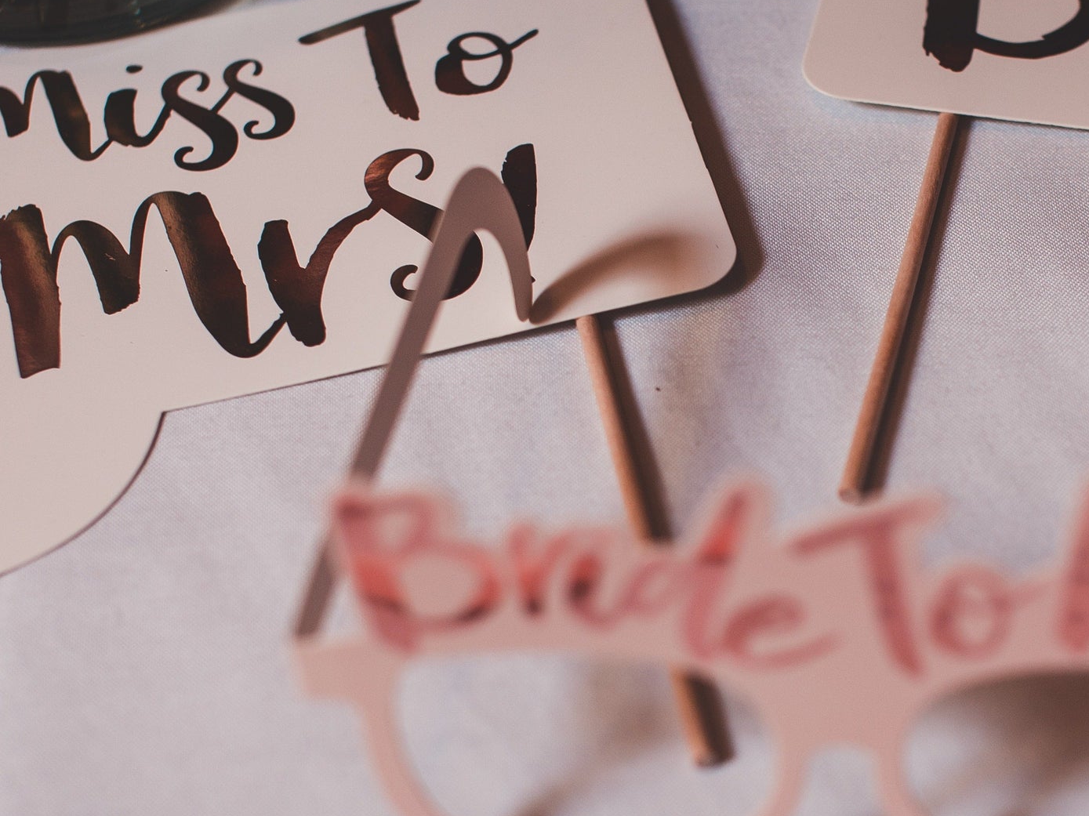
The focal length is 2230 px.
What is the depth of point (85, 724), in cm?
33.4
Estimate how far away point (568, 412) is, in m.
0.369
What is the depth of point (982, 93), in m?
0.412
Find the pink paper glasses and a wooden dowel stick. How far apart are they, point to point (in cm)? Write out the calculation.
Pink paper glasses: at (850, 612), depth ≈ 28.3 cm
Wooden dowel stick: at (646, 525), depth ≈ 35.0 cm
Gap in the image plane ≈ 3.2 cm
Depth gap = 35.0 - 28.3 = 6.7 cm
Distance = sqrt(gap in the image plane^2 + depth gap^2) = sqrt(3.2^2 + 6.7^2) = 7.4 cm
